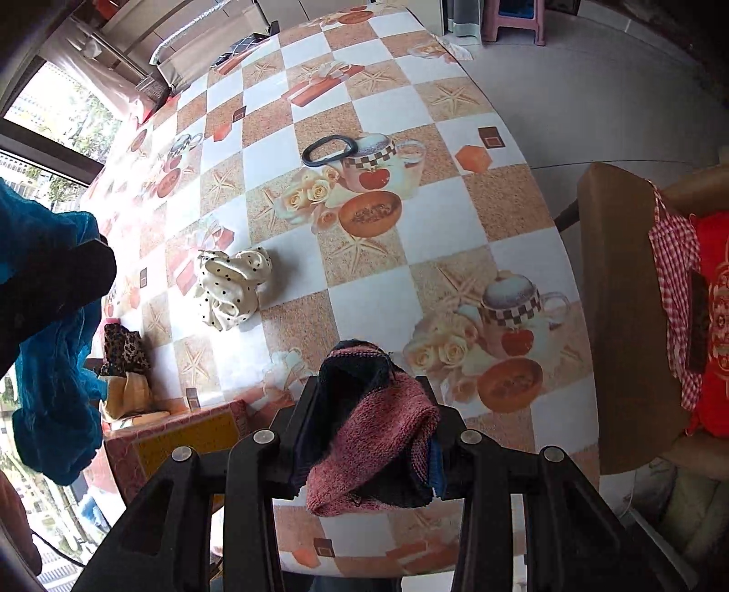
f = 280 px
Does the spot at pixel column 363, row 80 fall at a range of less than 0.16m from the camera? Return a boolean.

false

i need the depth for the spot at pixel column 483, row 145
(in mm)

204mm

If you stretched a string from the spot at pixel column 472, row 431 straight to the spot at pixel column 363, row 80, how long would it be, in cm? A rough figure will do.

34cm

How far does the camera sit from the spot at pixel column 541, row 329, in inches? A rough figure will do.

7in

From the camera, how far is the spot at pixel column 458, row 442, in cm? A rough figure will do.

7cm

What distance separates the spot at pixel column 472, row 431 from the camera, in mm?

78mm

